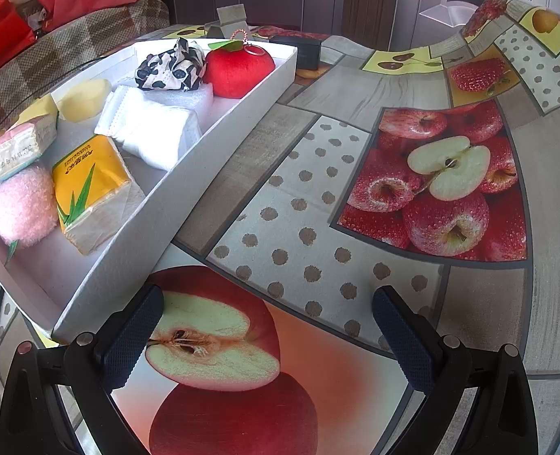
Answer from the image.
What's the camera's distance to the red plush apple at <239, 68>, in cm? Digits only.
18.4
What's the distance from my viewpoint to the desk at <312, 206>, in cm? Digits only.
15.0
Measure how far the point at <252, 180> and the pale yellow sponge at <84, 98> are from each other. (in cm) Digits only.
21.7
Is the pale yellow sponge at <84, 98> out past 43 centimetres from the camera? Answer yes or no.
no
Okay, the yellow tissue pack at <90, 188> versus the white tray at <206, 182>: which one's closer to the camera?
yellow tissue pack
